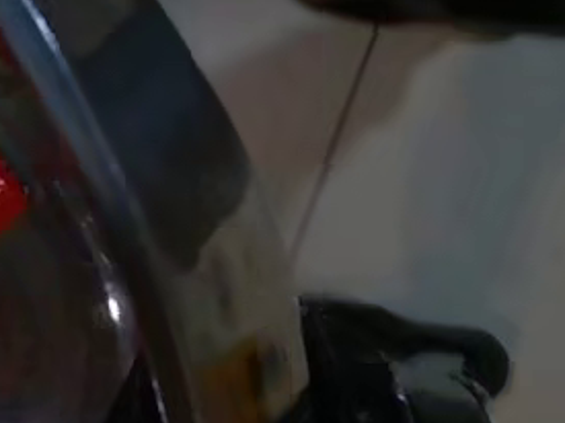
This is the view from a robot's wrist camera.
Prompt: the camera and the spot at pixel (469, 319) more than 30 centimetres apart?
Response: Yes.

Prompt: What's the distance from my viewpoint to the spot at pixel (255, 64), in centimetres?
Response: 66

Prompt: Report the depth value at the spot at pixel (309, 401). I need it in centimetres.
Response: 8

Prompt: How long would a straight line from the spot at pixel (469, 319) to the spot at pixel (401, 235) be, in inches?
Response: 3

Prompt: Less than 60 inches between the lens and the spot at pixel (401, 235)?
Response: Yes.

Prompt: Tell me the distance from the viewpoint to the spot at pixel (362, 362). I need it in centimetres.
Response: 8

